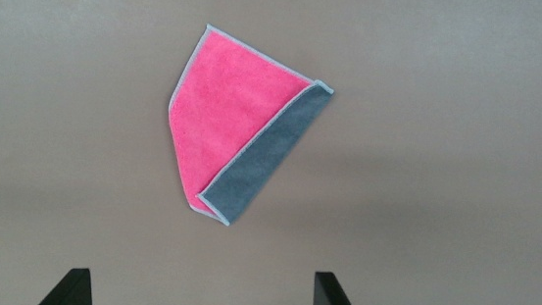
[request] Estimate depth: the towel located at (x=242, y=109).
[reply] 0.536 metres.
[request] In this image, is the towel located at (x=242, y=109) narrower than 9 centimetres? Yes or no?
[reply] No.
